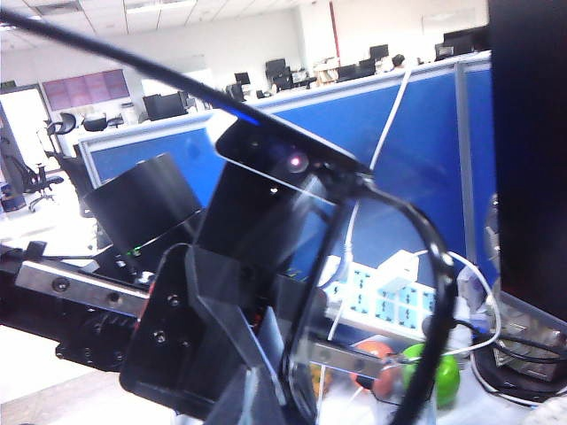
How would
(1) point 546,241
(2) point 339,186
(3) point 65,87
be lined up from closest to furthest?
(2) point 339,186 → (1) point 546,241 → (3) point 65,87

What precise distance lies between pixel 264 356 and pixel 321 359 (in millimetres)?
88

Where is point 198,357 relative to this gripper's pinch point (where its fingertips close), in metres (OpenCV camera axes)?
(-0.025, 0.018, 0.058)

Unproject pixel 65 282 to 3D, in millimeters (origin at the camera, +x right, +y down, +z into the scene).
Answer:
(-93, 30, 169)

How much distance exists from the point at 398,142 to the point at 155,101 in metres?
3.27

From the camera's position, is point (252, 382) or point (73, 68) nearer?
point (252, 382)

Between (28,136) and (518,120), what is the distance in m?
6.34

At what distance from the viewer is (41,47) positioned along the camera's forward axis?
5.29 m

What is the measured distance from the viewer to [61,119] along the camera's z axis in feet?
8.72

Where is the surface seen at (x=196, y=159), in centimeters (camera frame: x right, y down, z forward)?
(-12.7, -7.1, 55.6)

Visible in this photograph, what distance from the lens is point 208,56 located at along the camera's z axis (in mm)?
5851

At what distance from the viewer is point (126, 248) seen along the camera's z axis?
0.791ft

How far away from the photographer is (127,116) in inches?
210.54

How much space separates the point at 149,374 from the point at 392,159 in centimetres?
57.4

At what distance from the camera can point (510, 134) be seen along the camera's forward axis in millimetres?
419

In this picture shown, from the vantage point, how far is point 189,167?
1.822ft

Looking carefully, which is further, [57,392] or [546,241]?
[57,392]

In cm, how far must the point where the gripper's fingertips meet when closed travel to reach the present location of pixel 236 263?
8.2

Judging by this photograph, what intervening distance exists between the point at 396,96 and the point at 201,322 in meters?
0.56

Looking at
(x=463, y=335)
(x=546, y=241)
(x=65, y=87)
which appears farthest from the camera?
(x=65, y=87)

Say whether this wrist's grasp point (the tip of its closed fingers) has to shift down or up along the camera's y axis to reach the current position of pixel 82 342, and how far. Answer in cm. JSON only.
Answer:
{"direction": "down", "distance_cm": 4.6}

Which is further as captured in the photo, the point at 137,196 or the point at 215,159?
the point at 215,159

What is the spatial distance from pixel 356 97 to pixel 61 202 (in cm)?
563.8

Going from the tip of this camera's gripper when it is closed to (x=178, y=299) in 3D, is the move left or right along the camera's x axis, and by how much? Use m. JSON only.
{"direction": "left", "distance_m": 0.036}

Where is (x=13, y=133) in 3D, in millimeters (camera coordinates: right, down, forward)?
(-3683, -1046, 5415)

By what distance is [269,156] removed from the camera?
0.590ft

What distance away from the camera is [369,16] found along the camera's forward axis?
232.39 inches
